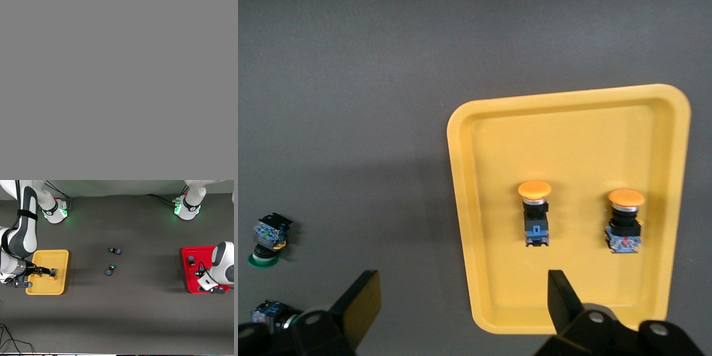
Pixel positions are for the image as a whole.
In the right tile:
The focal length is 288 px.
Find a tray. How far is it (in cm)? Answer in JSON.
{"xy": [483, 192], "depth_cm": 38.5}
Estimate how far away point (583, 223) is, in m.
0.385
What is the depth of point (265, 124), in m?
0.394
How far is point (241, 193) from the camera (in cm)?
43.4
